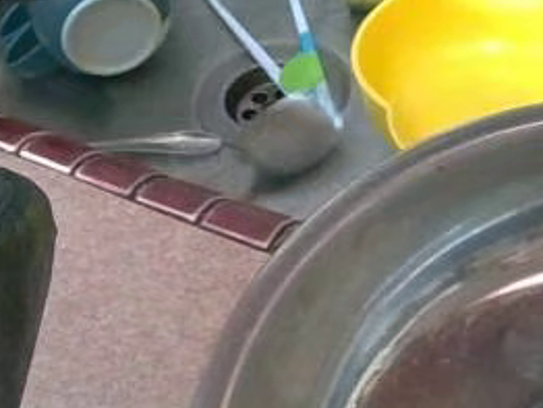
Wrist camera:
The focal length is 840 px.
(1) Measure the straight-line distance from point (177, 25) to point (96, 21). Report lengths in centimetres.
Solution: Roughly 6.9 cm.
(2) From the metal spoon seen at (282, 137), how far is point (392, 363)? Report lengths in centimetres.
Solution: Roughly 28.0 cm.
(3) I'm trying to tell which is farther from the camera, the metal spoon seen at (282, 137) or point (392, 191).
Solution: The metal spoon seen at (282, 137).
